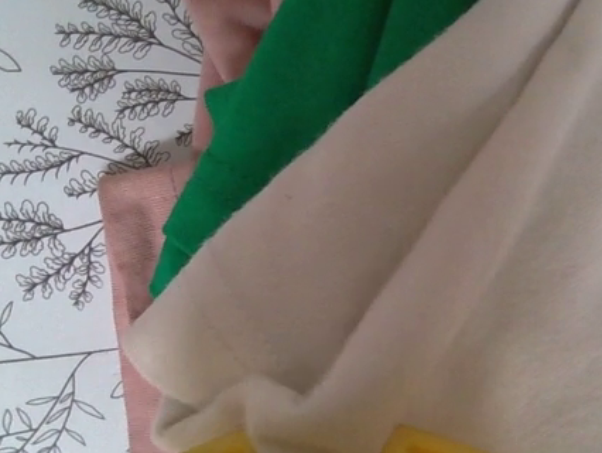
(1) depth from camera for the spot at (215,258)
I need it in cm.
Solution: approx. 8.9 cm
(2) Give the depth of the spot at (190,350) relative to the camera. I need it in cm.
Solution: approx. 8.9 cm
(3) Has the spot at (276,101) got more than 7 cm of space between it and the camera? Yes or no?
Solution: yes
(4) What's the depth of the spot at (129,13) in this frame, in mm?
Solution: approx. 143 mm
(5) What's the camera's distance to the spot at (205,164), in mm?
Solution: approx. 114 mm
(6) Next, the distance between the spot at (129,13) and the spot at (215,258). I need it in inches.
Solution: approx. 3.4 in
